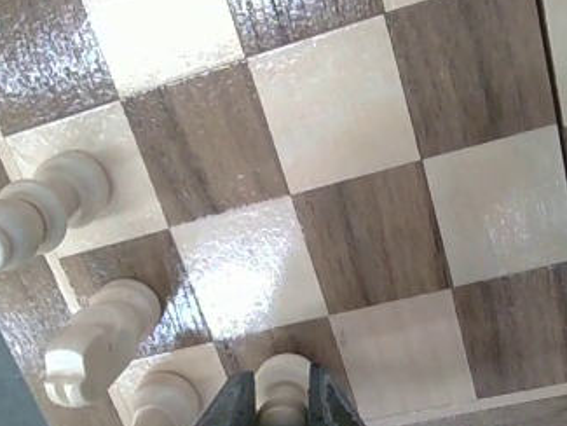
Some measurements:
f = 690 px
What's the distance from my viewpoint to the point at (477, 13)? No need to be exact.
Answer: Roughly 14 cm
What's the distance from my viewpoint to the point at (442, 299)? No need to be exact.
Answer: Roughly 16 cm
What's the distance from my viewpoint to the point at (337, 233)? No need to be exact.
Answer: Roughly 15 cm
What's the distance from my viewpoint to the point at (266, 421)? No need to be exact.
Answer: Roughly 13 cm
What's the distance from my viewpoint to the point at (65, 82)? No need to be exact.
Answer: Roughly 15 cm
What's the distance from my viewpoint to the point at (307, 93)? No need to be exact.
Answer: Roughly 15 cm
